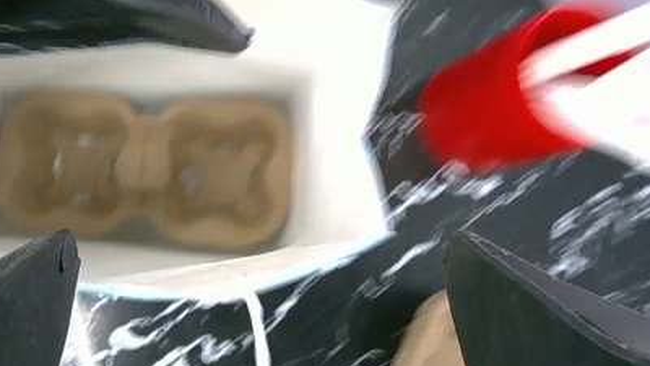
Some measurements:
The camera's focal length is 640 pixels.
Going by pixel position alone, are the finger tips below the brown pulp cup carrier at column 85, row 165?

Yes.

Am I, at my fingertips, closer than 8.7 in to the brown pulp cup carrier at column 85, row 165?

No.

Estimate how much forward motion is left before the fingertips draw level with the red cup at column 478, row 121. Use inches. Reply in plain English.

The axial distance from the jaws to the red cup at column 478, row 121 is 10.5 in.

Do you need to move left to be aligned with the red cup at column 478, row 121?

No.

